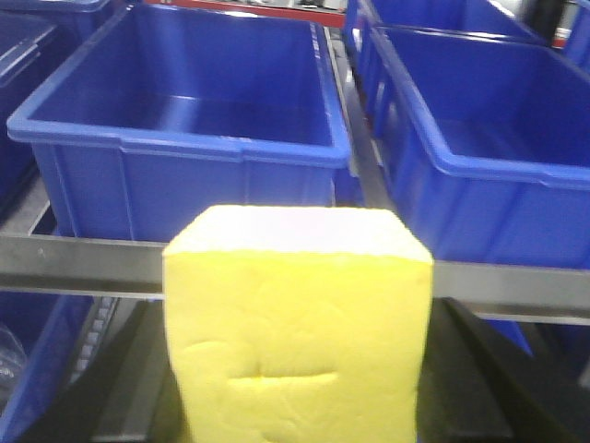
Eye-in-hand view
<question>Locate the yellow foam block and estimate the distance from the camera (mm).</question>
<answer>(297, 323), 83 millimeters</answer>
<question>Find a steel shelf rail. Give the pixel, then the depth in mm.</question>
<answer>(74, 264), 598 millimeters</answer>
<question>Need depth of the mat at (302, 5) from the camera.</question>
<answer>can't see any mat</answer>
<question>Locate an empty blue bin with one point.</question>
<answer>(184, 119)</answer>
